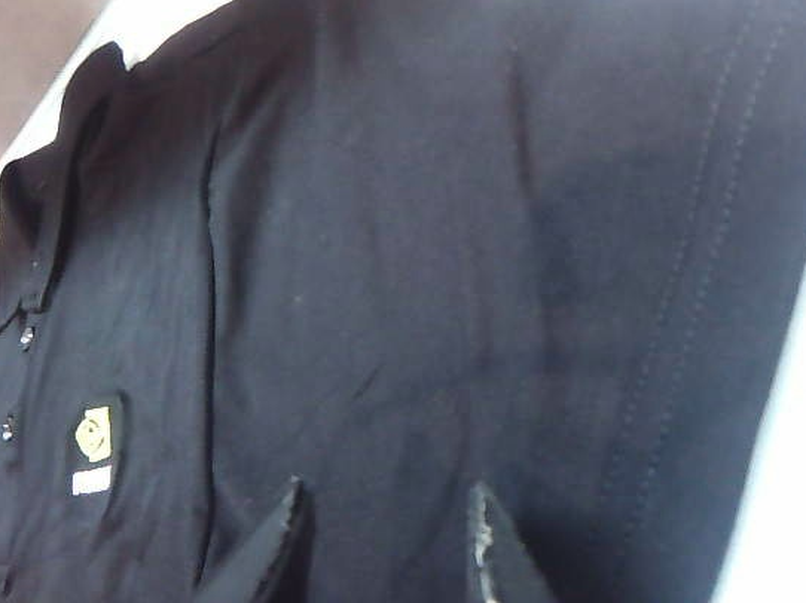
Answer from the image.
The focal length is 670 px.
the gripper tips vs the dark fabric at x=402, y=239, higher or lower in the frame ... lower
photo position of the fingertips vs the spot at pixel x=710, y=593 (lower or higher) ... higher
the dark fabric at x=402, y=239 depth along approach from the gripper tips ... 0.069 meters
